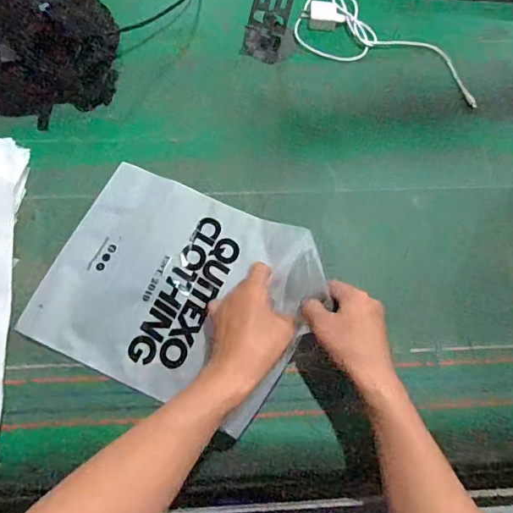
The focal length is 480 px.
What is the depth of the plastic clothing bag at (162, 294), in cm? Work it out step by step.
Endpoints: (69, 237), (293, 354)
Physical span ~ 29.9 cm
Apparent span = sqrt((293 - 69)**2 + (354 - 237)**2) = 253 px
Depth = focal length * physical span / apparent span = 480 * 29.9 / 253 = 56.7 cm
